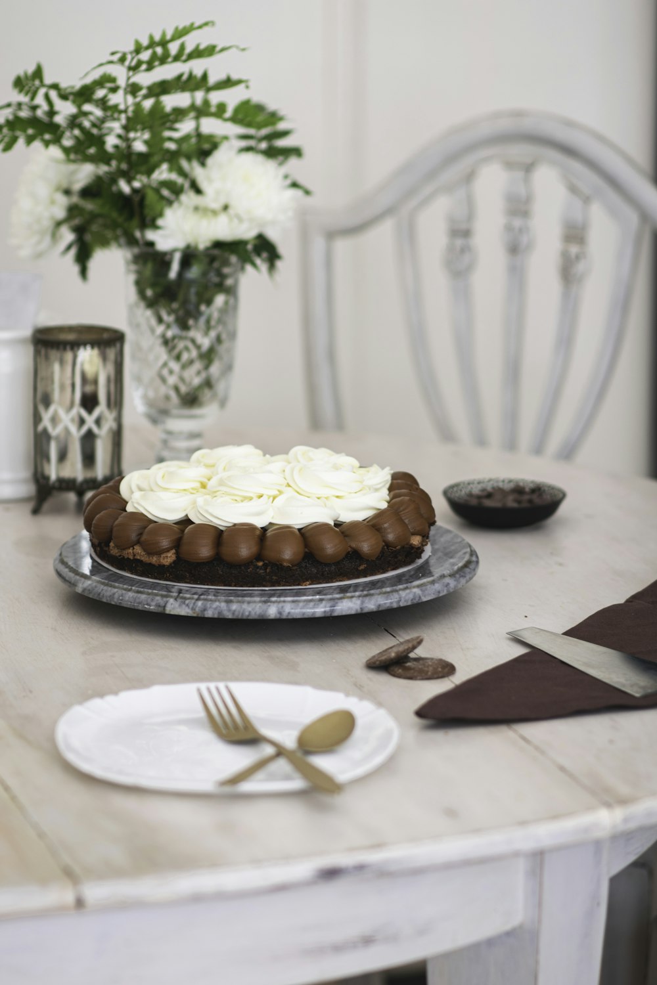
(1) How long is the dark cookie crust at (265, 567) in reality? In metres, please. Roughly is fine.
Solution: 0.22 metres
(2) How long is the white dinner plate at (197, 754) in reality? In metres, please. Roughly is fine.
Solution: 0.21 metres
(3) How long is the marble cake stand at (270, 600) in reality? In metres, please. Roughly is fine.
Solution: 0.29 metres
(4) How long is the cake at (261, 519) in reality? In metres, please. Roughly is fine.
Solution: 0.25 metres
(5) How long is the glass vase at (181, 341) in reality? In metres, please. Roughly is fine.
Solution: 0.20 metres
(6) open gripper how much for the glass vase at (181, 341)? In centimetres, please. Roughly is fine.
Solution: 10 centimetres
